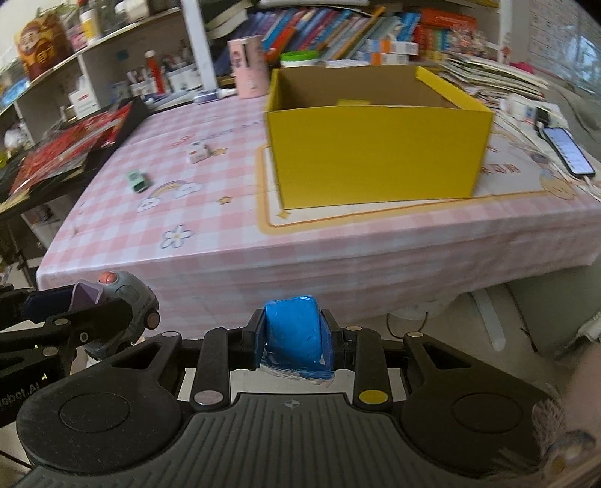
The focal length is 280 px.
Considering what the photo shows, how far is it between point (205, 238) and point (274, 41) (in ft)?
2.311

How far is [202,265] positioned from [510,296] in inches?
50.74

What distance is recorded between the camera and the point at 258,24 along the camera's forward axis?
0.628 m

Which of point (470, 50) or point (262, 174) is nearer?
point (262, 174)

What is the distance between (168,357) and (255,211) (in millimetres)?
273

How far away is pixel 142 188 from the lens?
0.406 metres

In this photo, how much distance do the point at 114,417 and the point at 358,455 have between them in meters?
0.049

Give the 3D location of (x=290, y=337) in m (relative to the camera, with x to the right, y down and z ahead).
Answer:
(0.000, 0.041, 0.126)

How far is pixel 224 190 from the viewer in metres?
0.373

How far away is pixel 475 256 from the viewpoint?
13.14 inches

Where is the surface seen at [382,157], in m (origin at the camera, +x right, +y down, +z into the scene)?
(0.096, -0.095, 0.270)

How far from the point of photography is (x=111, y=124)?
546 mm

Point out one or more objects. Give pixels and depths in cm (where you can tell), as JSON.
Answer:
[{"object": "blue packet", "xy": [292, 333], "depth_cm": 12.7}, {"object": "phone", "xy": [567, 150]}, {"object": "open yellow cardboard box", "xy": [376, 139], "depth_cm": 25.3}]

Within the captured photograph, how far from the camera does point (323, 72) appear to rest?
385mm

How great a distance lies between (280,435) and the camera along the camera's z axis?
46mm

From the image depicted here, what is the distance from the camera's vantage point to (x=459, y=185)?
0.294 meters

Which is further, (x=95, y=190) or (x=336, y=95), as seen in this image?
(x=95, y=190)

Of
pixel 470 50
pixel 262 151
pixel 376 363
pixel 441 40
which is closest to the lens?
pixel 376 363
